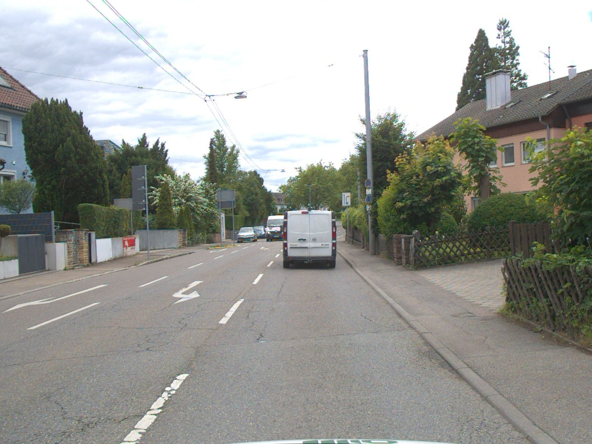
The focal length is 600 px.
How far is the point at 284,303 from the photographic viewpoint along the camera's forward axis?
11627mm

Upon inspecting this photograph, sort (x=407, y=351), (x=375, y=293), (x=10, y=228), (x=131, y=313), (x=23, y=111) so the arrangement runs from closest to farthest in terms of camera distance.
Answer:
(x=407, y=351) < (x=131, y=313) < (x=375, y=293) < (x=10, y=228) < (x=23, y=111)

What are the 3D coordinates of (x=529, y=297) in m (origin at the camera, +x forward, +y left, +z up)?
(8.40, -3.33, -1.02)

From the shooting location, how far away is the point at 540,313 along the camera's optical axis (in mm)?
8043

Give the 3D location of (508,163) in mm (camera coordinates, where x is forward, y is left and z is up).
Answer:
(32283, -11622, 3063)

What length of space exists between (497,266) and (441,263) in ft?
6.76

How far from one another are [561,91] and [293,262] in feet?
65.5

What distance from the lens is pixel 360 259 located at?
77.4ft

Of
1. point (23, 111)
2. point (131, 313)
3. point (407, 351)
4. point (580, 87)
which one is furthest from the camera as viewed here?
point (23, 111)

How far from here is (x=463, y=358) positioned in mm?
6634

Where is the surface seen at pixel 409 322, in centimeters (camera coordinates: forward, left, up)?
(933, -178, -150)

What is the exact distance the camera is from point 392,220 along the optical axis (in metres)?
21.5

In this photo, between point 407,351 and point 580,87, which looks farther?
point 580,87

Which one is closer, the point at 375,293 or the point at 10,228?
the point at 375,293

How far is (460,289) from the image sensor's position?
1280 centimetres

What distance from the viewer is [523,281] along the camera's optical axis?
8.65 metres

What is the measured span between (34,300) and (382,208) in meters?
12.5

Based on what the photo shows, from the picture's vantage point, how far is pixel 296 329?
8.70 metres

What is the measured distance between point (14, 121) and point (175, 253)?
1076cm

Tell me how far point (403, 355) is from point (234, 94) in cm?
2123

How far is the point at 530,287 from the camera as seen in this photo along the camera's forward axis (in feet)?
27.3

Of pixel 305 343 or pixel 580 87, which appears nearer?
pixel 305 343

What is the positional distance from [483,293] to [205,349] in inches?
261
